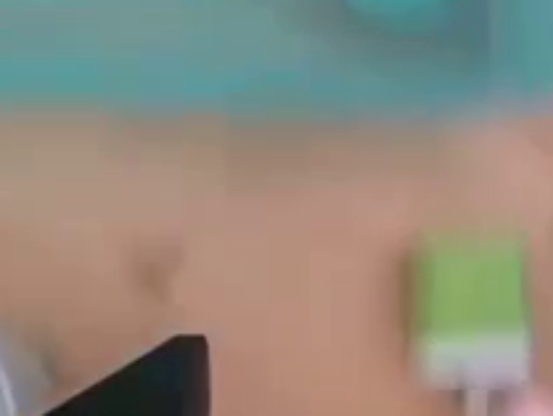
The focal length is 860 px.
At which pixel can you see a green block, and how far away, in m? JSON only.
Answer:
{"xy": [469, 295], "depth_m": 0.239}

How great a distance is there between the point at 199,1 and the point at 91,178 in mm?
65

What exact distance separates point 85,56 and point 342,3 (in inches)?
3.23

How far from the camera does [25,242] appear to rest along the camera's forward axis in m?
0.266

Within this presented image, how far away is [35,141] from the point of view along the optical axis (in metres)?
0.269

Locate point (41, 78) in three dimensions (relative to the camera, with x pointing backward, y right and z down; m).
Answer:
(-0.270, -0.071, -0.039)

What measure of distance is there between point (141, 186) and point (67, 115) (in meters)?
0.031

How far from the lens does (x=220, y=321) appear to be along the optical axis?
0.267 metres

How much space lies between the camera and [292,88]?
274 mm

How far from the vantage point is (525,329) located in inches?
9.34

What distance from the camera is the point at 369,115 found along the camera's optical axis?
0.899ft

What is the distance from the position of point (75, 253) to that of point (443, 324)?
0.113 m

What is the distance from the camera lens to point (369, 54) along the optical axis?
0.276 meters

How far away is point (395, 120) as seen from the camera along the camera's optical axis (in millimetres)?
274

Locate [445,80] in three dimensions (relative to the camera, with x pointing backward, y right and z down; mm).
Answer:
(-276, 55, -41)
